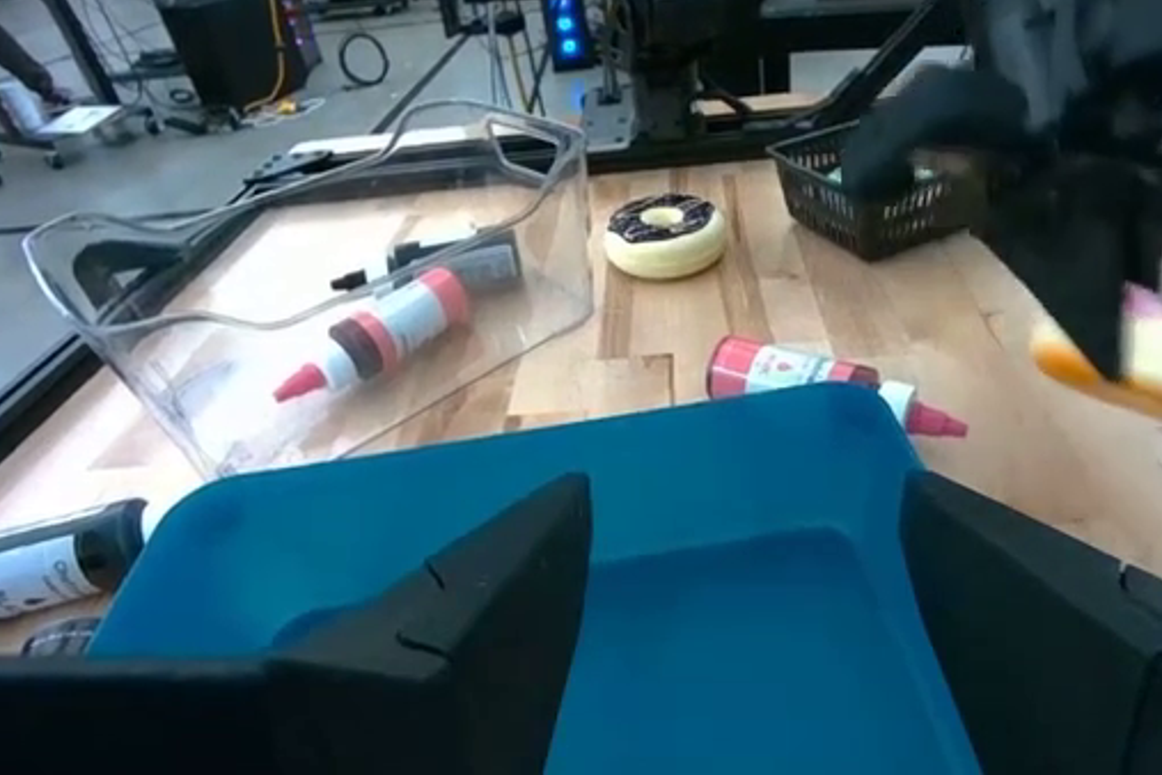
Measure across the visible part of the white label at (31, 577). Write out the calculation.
Actual size ≈ 2.6 cm
Endpoints: (23, 546), (39, 608)
Size in pixels = sqrt((39 - 23)^2 + (608 - 546)^2) = 64 px
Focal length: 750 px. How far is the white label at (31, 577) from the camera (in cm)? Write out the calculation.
Distance = focal length * actual size / size in pixels = 750 * 2.6 / 64 = 30.5 cm
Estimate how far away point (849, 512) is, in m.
0.298
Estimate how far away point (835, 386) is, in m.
0.275
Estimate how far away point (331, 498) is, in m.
0.272
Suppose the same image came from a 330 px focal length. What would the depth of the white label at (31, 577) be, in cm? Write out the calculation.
Distance = focal length * actual size / size in pixels = 330 * 2.6 / 64 = 13.4 cm
